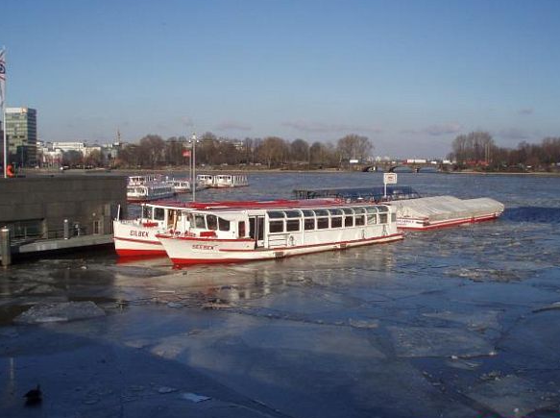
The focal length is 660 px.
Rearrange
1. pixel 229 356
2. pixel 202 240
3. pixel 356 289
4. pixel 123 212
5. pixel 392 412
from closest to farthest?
1. pixel 392 412
2. pixel 229 356
3. pixel 356 289
4. pixel 202 240
5. pixel 123 212

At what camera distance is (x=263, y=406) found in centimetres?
1324

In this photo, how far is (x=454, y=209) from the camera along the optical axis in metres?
58.2

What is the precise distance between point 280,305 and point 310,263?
10235 mm

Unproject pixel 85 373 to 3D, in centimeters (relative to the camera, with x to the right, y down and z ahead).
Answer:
(-453, 381, 1516)

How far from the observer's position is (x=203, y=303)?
23259 mm

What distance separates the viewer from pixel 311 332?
19.1 m

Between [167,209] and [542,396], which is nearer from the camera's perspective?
[542,396]

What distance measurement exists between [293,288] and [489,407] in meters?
13.4

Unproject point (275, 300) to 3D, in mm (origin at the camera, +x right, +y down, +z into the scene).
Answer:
(-175, 3339, 23971)

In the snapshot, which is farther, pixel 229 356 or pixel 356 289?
pixel 356 289

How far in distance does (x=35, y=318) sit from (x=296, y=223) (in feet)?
57.8

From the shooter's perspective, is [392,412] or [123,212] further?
[123,212]

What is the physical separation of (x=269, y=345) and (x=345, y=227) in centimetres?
2154

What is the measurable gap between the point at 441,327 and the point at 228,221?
15.2 m

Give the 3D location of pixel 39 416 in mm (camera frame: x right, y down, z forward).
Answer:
(-4625, 3997, 12565)

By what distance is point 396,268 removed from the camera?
31.9 metres

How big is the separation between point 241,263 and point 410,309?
12.0 m

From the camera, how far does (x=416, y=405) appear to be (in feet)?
44.2

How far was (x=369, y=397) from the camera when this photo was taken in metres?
13.8

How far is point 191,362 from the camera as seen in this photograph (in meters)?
16.0

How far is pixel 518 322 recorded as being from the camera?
2095 centimetres

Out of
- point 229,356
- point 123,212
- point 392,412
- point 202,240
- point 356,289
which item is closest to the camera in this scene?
point 392,412
